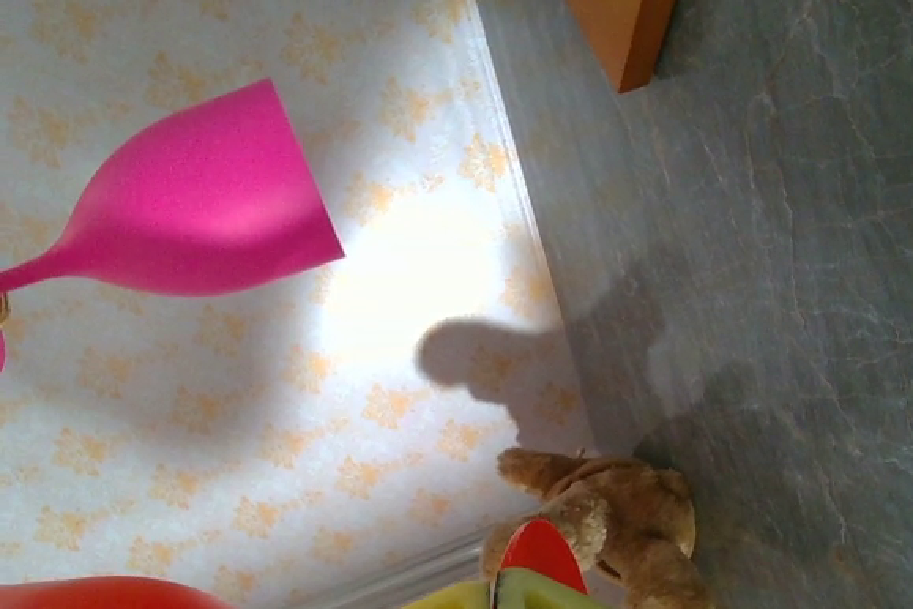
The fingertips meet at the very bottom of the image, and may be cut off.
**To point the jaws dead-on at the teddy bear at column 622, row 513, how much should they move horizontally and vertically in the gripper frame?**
3.6 inches right and 9.3 inches down

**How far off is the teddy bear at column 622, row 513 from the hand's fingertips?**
approximately 16.0 inches

